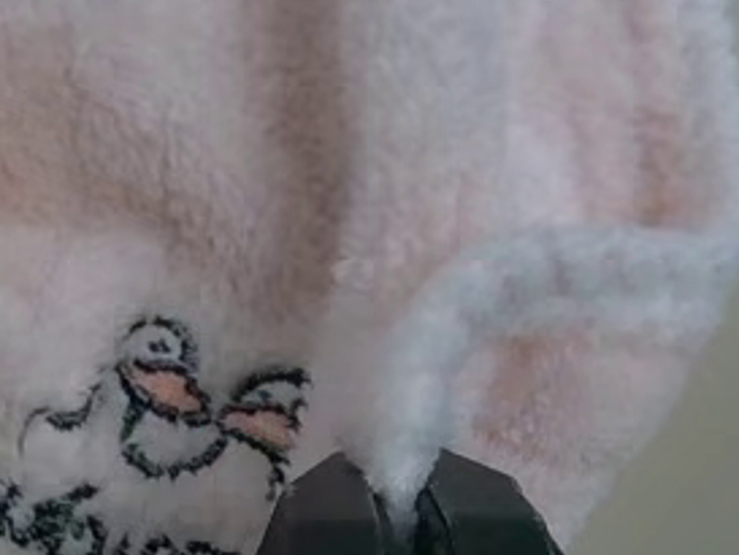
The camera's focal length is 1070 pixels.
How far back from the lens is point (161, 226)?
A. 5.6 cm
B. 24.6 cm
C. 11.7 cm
C. 11.7 cm
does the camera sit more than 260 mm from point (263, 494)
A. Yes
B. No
B. No
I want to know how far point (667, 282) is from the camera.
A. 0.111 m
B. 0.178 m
A. 0.111 m
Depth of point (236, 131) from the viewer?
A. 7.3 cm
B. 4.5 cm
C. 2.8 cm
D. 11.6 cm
D. 11.6 cm
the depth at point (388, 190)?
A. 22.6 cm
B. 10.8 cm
B. 10.8 cm
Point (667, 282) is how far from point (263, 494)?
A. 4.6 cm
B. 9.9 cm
A. 4.6 cm
